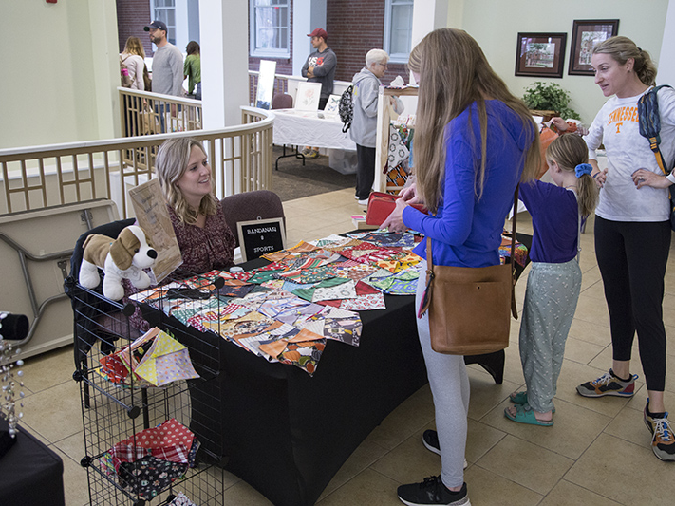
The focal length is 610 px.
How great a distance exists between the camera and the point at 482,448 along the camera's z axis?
2.62 meters

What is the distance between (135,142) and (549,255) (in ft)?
8.05

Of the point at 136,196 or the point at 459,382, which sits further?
the point at 459,382

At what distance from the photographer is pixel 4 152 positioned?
10.3ft

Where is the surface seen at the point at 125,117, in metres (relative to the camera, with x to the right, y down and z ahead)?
(-2.37, -1.52, 6.85)

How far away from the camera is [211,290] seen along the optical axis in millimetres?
2187

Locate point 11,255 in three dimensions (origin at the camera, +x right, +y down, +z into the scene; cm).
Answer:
(-167, 1, 314)

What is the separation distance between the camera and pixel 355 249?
2734 mm

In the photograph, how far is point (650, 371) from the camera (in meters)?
2.66

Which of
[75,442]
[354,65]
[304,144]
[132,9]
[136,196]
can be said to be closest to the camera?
[136,196]

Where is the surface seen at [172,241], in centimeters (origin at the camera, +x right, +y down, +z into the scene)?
(-52, -4, 192)

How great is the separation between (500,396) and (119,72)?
5.37 m

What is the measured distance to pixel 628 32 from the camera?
324 inches

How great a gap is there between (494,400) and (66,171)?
4480mm

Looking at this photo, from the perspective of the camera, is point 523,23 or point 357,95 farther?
point 523,23

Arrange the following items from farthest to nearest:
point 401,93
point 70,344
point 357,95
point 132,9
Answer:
point 132,9
point 357,95
point 401,93
point 70,344

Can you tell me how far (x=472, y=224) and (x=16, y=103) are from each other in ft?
18.4

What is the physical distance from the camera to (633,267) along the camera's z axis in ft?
8.60

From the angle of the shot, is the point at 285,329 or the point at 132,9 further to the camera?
the point at 132,9

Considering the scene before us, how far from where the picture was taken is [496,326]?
1.95 m

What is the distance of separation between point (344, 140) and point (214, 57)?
260 cm

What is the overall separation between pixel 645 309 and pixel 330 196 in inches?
193

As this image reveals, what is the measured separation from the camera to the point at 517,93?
9401mm
